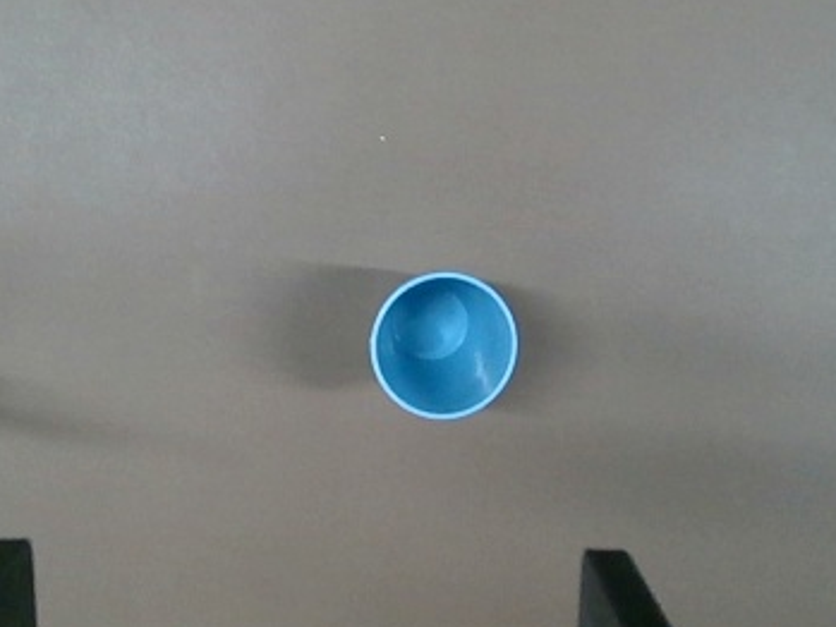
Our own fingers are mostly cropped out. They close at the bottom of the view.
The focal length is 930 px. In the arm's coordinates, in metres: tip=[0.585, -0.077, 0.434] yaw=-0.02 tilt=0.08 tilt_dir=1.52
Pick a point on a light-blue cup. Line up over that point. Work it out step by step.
Light-blue cup: at (441, 336)
Going straight down, the gripper lands at: (351, 339)
Error right in the picture: about 0.058 m
Error up in the picture: about 0.002 m
Picture right, in the arm's axes = (cos(yaw), sin(yaw)) = (cos(-0.02), sin(-0.02)) = (1.000, -0.020)
Picture up, in the arm's axes = (-sin(yaw), cos(yaw)) = (0.020, 1.000)
Move = error right * picture right + error up * picture up = 0.058 * (1.000, -0.020) + 0.002 * (0.020, 1.000) = (0.058, 0.001) m
New position = tip + move = (0.585, -0.077) + (0.058, 0.001) = (0.643, -0.076) m
Distance to move = sqrt(0.058^2 + 0.001^2) = 0.058 m
Already lined up (within 0.02 m)? 0.058 >= 0.02, so no
